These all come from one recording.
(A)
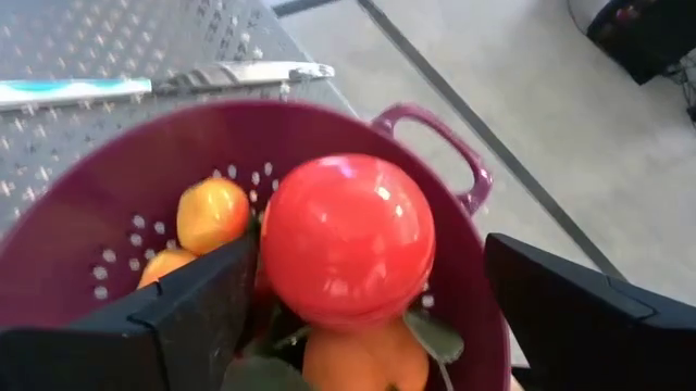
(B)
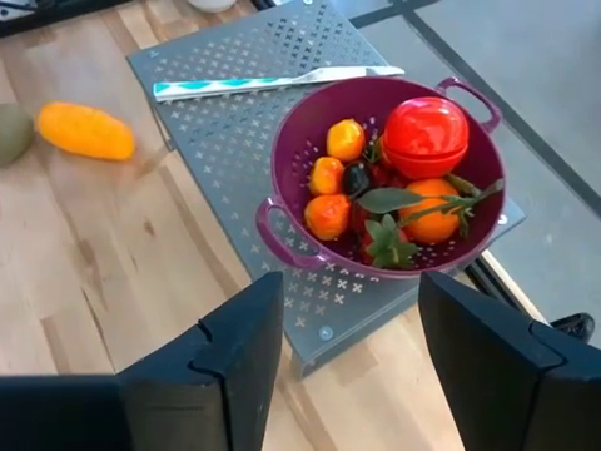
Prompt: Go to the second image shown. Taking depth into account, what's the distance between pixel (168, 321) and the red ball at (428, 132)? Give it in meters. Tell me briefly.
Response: Somewhere around 0.307 m.

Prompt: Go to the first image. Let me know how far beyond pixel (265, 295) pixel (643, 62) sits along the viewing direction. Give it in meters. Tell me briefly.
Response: Approximately 1.757 m.

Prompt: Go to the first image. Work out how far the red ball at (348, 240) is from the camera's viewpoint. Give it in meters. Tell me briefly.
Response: Roughly 0.094 m.

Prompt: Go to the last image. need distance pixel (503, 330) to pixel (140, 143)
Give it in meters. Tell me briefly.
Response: It comes to 0.507 m.

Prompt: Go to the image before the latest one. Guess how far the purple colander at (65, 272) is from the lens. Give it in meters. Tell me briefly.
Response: Approximately 0.111 m.

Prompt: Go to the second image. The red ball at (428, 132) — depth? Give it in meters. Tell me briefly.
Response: 0.248 m or so.

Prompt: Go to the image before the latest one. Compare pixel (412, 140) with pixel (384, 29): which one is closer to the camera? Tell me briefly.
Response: Going with pixel (412, 140).

